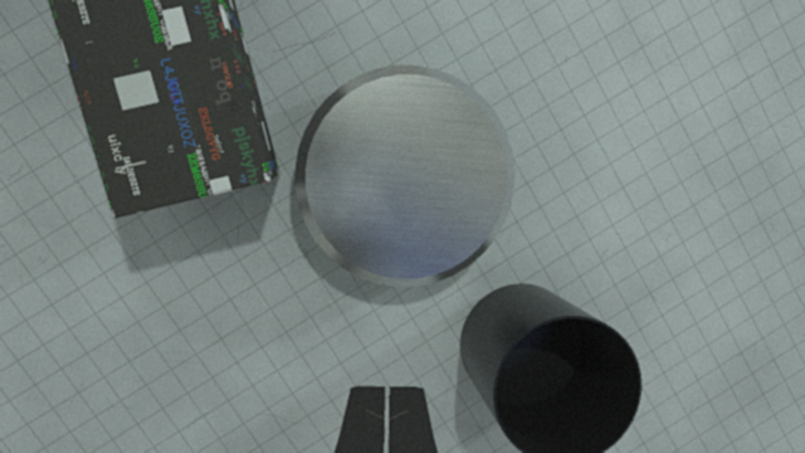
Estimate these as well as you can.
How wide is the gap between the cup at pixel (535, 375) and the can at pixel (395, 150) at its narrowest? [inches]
0.9
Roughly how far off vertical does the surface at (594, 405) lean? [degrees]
1
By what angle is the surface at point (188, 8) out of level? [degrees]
0
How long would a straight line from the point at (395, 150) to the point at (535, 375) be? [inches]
4.8
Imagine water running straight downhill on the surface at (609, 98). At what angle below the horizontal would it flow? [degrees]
0
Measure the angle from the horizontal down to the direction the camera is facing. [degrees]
80
